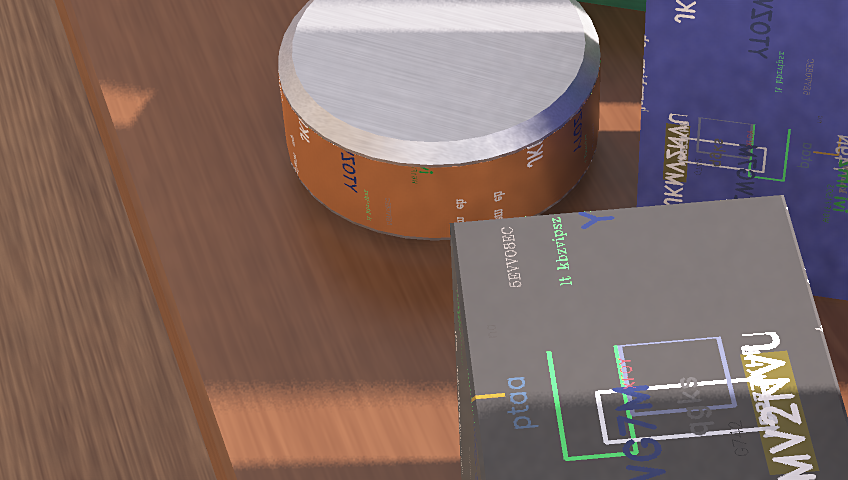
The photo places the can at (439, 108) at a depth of 52.1 cm.
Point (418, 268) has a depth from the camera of 53.0 cm.
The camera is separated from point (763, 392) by 38.5 cm.
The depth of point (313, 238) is 53.9 cm.
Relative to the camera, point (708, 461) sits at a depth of 37.4 cm.
